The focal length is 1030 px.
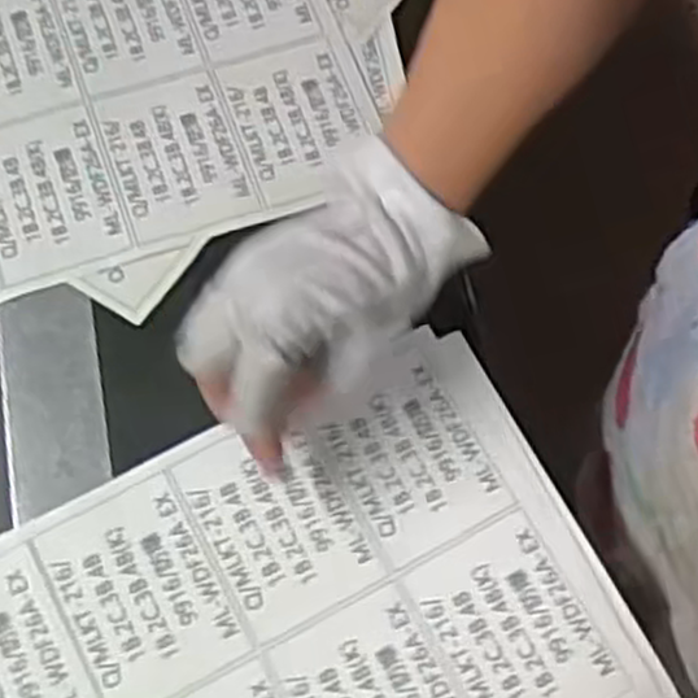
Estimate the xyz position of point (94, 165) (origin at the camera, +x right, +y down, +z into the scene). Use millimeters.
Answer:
(-134, -96, 567)

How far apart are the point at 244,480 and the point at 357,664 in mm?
101

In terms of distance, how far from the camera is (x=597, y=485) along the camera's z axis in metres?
0.603

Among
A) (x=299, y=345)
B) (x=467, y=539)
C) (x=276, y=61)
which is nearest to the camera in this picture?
(x=299, y=345)

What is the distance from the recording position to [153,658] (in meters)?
0.456

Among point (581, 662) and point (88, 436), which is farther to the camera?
point (88, 436)

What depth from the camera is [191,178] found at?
0.563m

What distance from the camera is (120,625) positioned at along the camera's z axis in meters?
0.463

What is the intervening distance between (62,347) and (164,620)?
151 mm

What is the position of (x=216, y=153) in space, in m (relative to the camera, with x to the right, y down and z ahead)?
(-0.070, -0.104, 0.570)

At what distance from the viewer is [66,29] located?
605 mm

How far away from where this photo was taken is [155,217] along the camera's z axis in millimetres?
557

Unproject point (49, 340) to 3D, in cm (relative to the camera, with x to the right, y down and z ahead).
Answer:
(-14.9, -0.3, 52.9)

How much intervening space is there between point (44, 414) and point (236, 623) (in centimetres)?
14.3

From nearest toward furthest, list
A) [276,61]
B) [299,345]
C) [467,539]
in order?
1. [299,345]
2. [467,539]
3. [276,61]

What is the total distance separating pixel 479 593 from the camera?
1.521 feet

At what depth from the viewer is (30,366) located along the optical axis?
52.4 centimetres

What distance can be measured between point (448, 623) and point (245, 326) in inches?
6.40

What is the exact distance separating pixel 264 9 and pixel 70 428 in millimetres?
270

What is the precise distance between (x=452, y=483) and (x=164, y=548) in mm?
138

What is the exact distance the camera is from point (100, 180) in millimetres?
563

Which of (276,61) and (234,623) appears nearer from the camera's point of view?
(234,623)

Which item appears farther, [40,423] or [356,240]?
[40,423]
